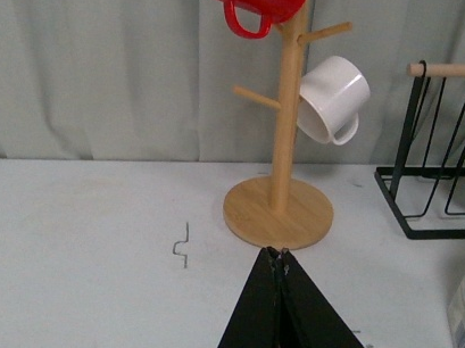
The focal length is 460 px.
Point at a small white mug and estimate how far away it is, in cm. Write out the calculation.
Location: (334, 89)
Edges: (316, 140), (346, 59)
Span in the image = √((346 − 316)² + (140 − 59)²) = 86 px
Real span ≈ 9.0 cm
Distance from the camera = focal length × real span ÷ span in the image = 460 × 9.0 ÷ 86 = 48.1 cm
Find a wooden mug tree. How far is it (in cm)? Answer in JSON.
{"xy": [274, 210], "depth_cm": 51.0}
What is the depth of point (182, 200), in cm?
54.7
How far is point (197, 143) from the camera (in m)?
0.594
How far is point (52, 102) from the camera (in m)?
0.551
